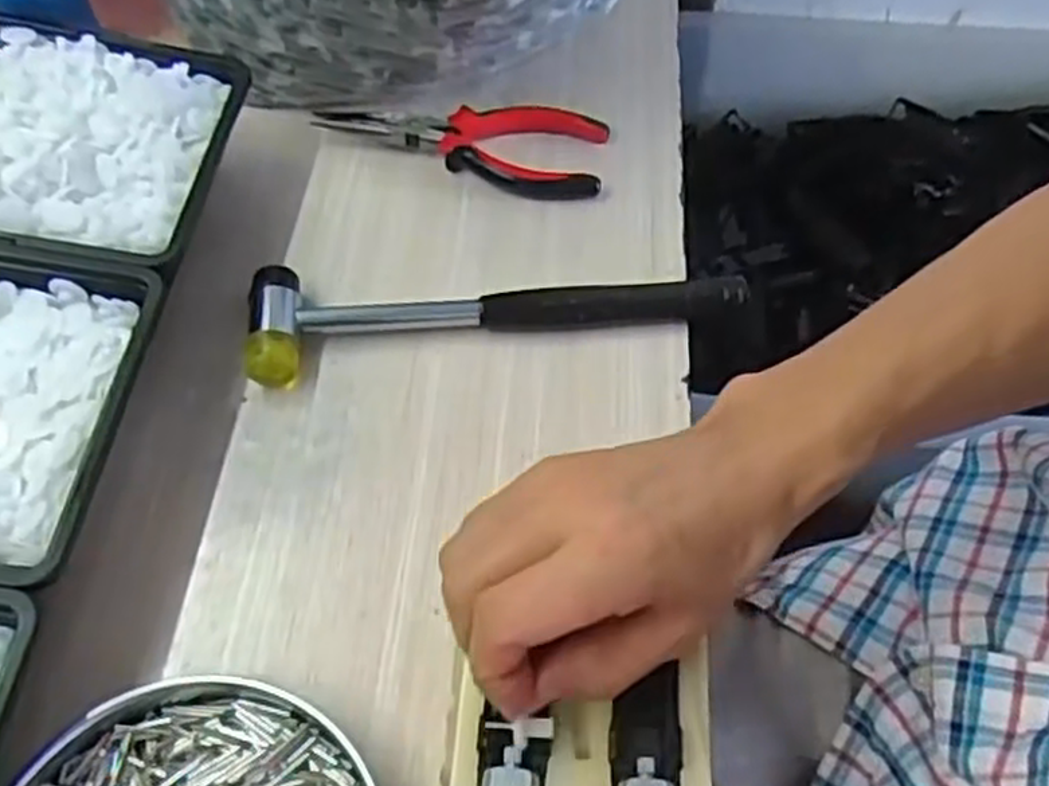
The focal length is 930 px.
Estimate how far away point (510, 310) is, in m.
0.438
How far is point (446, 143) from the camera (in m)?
0.508
